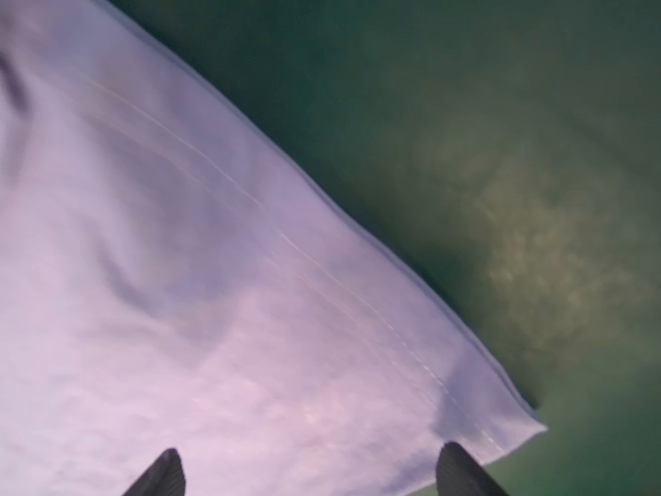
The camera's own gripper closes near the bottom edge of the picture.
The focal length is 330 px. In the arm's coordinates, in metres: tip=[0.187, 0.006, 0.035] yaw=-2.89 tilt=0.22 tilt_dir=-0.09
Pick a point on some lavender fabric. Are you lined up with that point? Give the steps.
Lavender fabric: pixel (105, 288)
Where the gripper would land: (313, 405)
Gap right in the picture ≈ -0.071 m
Gap up in the picture ≈ 0.036 m
Picture right, in the arm's axes = (cos(yaw), sin(yaw)) = (cos(-2.89), sin(-2.89)) = (-0.969, -0.249)
Picture up, in the arm's axes = (-sin(yaw), cos(yaw)) = (0.249, -0.969)
Move = gap right * picture right + gap up * picture up = -0.071 * (-0.969, -0.249) + 0.036 * (0.249, -0.969) = (0.078, -0.017) m
Target = tip + move = (0.187, 0.006) + (0.078, -0.017) = (0.265, -0.011) m
Distance to move = sqrt(0.078^2 + (-0.017)^2) = 0.080 m
Lined up (within 0.02 m)? 0.080 >= 0.02, so no
